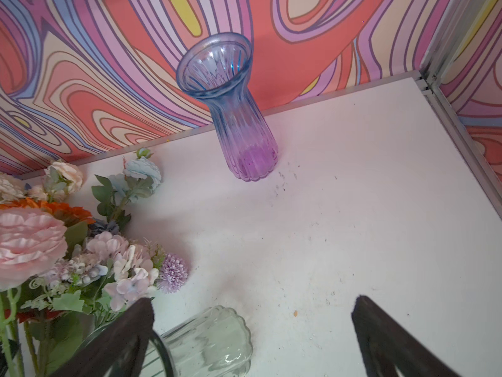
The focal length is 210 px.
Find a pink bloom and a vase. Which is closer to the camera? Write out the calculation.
Pink bloom: pixel (17, 238), depth ≈ 21.6 cm
Vase: pixel (213, 68), depth ≈ 28.7 cm
Comparison: 21.6 < 28.7
Closer to the camera: pink bloom
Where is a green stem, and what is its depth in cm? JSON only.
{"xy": [2, 336], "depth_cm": 23.5}
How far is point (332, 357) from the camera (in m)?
0.289
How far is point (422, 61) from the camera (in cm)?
45.0
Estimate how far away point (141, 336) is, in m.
0.082
